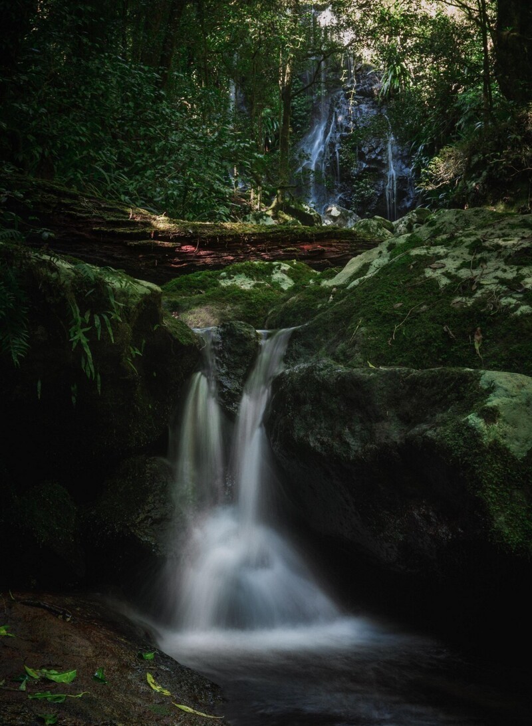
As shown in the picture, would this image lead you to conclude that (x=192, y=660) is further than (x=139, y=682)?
Yes

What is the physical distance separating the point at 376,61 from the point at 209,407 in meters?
13.4

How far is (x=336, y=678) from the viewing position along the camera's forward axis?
112 inches

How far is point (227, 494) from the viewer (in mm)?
4508

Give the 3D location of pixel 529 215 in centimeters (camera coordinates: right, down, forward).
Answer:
(243, -137, 474)

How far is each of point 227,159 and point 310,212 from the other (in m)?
6.94

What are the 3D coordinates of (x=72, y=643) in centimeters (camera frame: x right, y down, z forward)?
(-91, 132, 242)

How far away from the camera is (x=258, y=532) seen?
4.20 metres

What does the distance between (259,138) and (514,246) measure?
14644mm

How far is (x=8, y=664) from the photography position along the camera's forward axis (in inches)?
81.7

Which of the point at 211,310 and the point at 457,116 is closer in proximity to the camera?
the point at 211,310

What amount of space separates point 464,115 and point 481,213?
10.5m

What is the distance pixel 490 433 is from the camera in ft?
8.48

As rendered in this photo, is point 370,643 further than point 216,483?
No

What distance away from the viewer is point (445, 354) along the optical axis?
3689mm

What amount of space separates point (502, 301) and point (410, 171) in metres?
18.7

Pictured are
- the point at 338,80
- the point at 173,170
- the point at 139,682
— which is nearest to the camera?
the point at 139,682

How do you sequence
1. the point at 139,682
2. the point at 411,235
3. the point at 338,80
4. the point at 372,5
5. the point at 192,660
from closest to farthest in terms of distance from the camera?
the point at 139,682 < the point at 192,660 < the point at 411,235 < the point at 372,5 < the point at 338,80

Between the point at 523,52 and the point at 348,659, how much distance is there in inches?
389

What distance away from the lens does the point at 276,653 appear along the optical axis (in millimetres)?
3193

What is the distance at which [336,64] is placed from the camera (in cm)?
1905

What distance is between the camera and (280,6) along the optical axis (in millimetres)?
13922

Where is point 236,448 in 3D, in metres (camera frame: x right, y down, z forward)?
(-0.27, 0.77, 4.63)
